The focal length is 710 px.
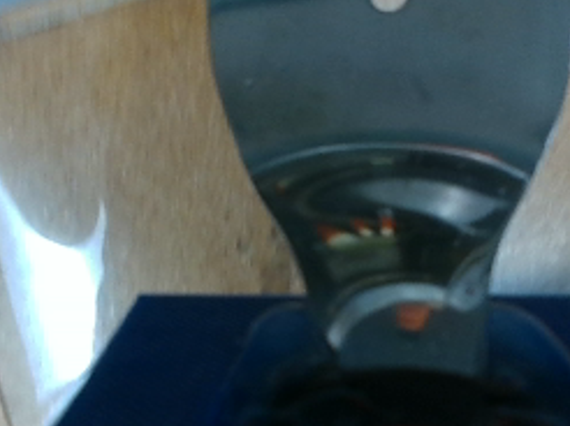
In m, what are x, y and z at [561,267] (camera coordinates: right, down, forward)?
(0.103, 0.020, 0.259)

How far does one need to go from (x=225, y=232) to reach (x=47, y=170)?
0.222ft

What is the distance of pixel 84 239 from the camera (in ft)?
0.858

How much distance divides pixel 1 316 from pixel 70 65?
0.094m

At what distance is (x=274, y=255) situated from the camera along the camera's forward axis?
260 millimetres

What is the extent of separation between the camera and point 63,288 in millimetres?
261

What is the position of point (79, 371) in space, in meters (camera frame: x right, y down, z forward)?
(-0.074, 0.057, 0.260)

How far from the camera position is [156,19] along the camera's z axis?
0.864 feet

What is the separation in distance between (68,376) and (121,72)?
111 millimetres

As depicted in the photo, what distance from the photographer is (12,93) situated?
26.3 centimetres

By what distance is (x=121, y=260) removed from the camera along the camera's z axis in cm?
26.1

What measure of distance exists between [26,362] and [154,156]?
0.087 meters

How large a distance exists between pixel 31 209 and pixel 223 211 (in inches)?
2.71

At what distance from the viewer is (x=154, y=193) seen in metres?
0.262

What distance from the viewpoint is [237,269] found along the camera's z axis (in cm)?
26.0

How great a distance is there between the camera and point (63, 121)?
0.263m

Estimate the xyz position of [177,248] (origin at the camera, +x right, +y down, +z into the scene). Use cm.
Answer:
(-3.9, 1.3, 26.1)

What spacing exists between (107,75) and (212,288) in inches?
3.39
